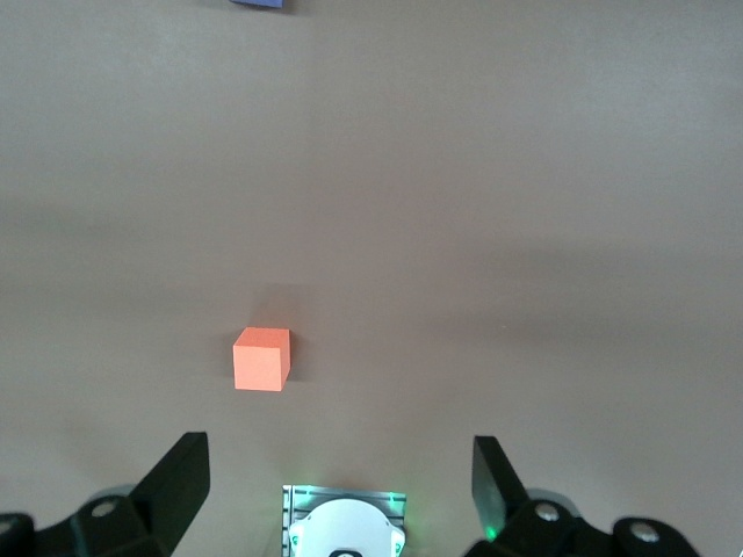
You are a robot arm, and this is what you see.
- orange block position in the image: (262, 360)
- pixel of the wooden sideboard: Not in the image
